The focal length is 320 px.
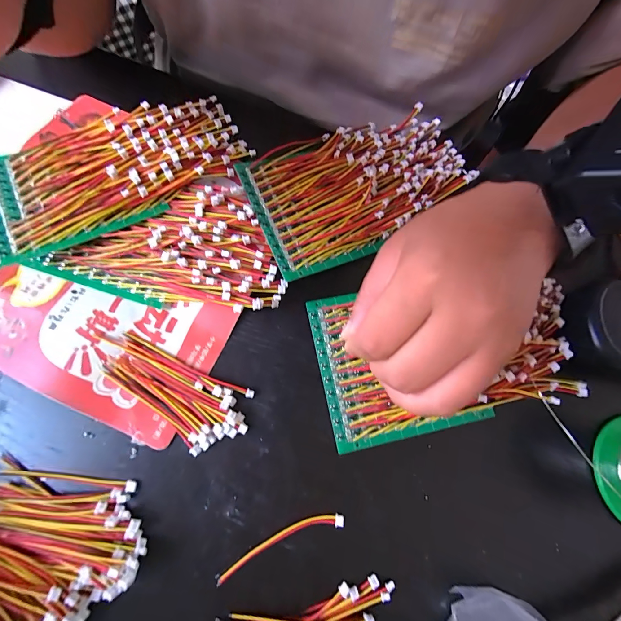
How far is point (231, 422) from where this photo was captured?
18.4 cm

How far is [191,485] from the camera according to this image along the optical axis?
182 mm

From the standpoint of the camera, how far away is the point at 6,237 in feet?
0.65

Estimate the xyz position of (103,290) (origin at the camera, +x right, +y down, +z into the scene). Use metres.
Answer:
(-0.134, -0.013, 0.206)

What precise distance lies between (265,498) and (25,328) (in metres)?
0.18

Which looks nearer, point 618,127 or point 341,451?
point 618,127

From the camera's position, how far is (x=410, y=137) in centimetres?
24.9

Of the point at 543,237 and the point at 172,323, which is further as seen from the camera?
the point at 172,323

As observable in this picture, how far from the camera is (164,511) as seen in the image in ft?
0.58

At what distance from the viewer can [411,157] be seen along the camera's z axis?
24.1cm

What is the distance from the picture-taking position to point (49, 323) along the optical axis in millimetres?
196

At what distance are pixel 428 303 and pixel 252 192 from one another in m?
0.14

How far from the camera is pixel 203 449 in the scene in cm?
18.5

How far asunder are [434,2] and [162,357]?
277mm

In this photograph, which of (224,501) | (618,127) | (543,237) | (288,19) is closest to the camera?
(618,127)

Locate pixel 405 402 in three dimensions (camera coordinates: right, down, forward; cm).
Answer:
(5.0, 4.8, 16.9)

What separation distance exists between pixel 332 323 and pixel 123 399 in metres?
0.14

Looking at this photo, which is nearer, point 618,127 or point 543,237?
point 618,127

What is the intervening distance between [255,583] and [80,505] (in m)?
0.10

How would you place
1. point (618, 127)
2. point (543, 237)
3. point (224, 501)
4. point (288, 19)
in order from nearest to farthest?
point (618, 127)
point (543, 237)
point (224, 501)
point (288, 19)

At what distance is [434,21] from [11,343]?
332 millimetres

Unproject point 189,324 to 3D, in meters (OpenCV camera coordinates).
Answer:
(-0.078, 0.009, 0.207)

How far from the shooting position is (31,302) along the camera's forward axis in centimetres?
20.1
